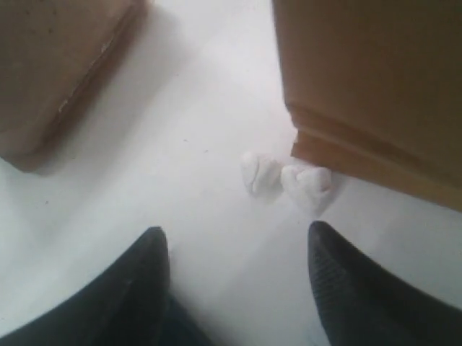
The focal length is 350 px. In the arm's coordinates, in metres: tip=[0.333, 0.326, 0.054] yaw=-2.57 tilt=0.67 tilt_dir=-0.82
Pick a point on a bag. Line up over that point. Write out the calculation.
Bag: at (376, 86)
Spot straight below the gripper: (244, 260)
Gap right in the picture ~ 0.038 m
Gap up in the picture ~ 0.039 m
Picture right, in the arm's axes = (cos(yaw), sin(yaw)) = (cos(-2.57), sin(-2.57)) = (-0.841, -0.541)
Picture up, in the arm's axes = (-sin(yaw), cos(yaw)) = (0.541, -0.841)
Move = gap right * picture right + gap up * picture up = 0.038 * (-0.841, -0.541) + 0.039 * (0.541, -0.841) = (-0.011, -0.053) m
New position = tip + move = (0.333, 0.326) + (-0.011, -0.053) = (0.322, 0.273) m
Distance to move = sqrt((-0.011)**2 + (-0.053)**2) = 0.054 m
Lined up before moving (within 0.02 m)? 0.054 >= 0.02, so no
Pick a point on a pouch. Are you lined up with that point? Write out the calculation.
Pouch: at (58, 71)
Spot straight below the gripper: (244, 260)
Gap right in the picture ~ -0.094 m
Gap up in the picture ~ 0.091 m
Picture right, in the arm's axes = (cos(yaw), sin(yaw)) = (cos(-2.57), sin(-2.57)) = (-0.841, -0.541)
Picture up, in the arm's axes = (-sin(yaw), cos(yaw)) = (0.541, -0.841)
Move = gap right * picture right + gap up * picture up = -0.094 * (-0.841, -0.541) + 0.091 * (0.541, -0.841) = (0.128, -0.026) m
New position = tip + move = (0.333, 0.326) + (0.128, -0.026) = (0.461, 0.300) m
Distance to move = sqrt(0.128**2 + (-0.026)**2) = 0.131 m
Lined up (within 0.02 m)? 0.131 >= 0.02, so no
